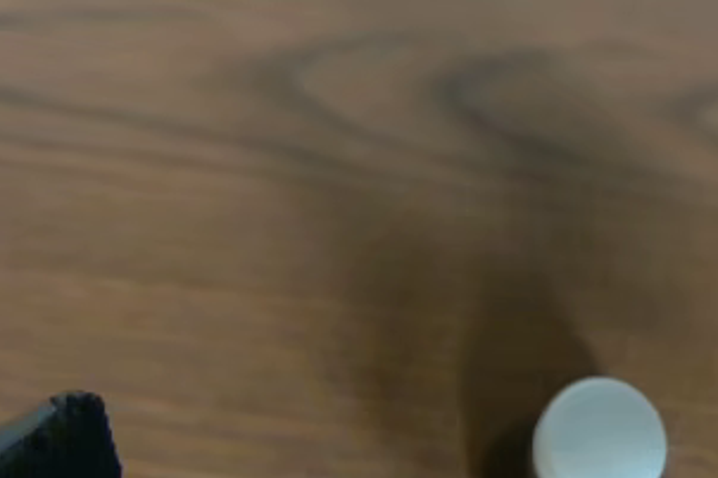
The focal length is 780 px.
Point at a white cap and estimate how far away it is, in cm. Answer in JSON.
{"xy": [602, 438], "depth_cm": 18.3}
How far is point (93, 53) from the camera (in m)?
0.375
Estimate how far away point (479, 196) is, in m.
0.342
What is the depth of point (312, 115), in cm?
36.1
